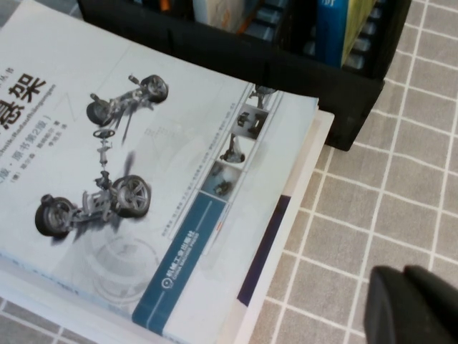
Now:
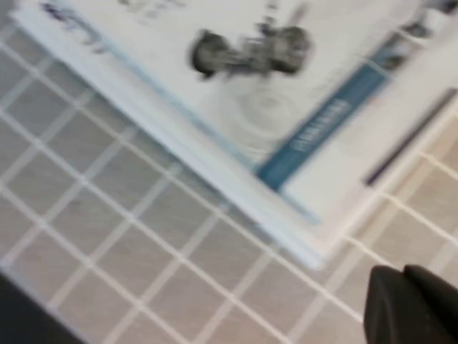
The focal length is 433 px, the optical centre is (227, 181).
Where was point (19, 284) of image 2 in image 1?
out of view
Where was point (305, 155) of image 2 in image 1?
[177, 292]
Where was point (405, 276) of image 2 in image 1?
on the gripper
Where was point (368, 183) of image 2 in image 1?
[241, 300]
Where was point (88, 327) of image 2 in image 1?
out of view
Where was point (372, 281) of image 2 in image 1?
on the gripper
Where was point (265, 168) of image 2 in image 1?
[143, 315]
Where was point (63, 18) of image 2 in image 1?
out of view
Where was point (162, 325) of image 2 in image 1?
out of view
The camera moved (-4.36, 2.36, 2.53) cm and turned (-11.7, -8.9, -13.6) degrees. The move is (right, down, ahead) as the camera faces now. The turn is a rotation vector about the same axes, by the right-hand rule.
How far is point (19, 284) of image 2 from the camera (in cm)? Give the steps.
Same point in image 1: out of view, so can't triangulate
Depth ≈ 30.3 cm
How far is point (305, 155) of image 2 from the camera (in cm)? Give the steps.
Same point in image 1: (177, 292)
Lens distortion: small
With the camera's turn undone = (177, 292) rotated by (11.7, 8.9, 13.6) degrees = (231, 195)
Disparity in x = 231 − 305 = -74 px
Pixels from centre = 231 − 227 = 4 px
Depth = (focal length × move right − pixels from centre × move ahead) ÷ disparity = (433 × (-4.36) − 4 × 2.53) ÷ (-74) = (-1887.88 − 10.12) ÷ (-74) = -1898 ÷ (-74) = 25.6 cm
